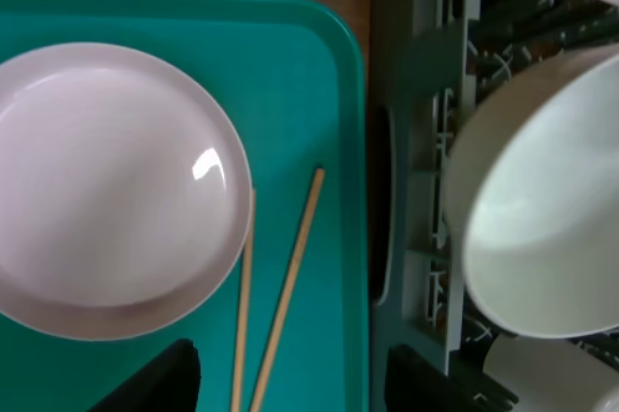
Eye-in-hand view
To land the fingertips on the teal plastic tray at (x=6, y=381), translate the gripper 19.2 centimetres to the left, 14.7 centimetres down and 12.2 centimetres forward.
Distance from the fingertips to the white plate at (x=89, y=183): 22.1 centimetres.
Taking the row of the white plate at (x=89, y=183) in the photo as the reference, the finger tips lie below it.
